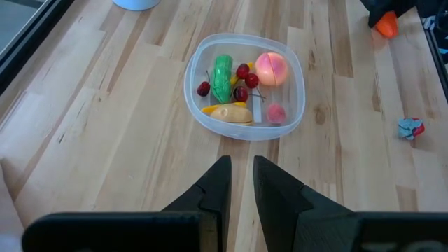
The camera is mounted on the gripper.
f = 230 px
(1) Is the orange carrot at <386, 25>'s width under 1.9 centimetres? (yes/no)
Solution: No.
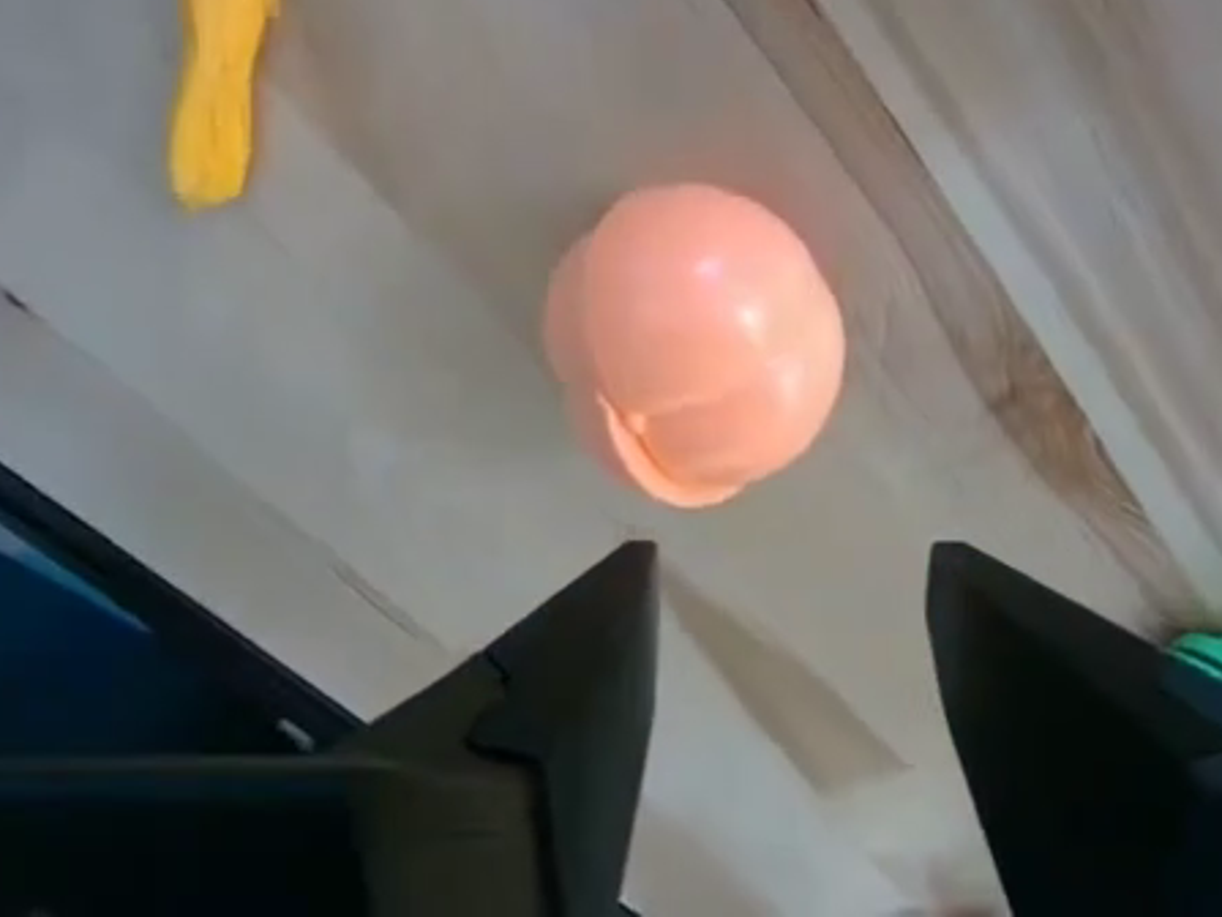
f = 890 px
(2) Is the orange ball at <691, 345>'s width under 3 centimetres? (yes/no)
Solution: No.
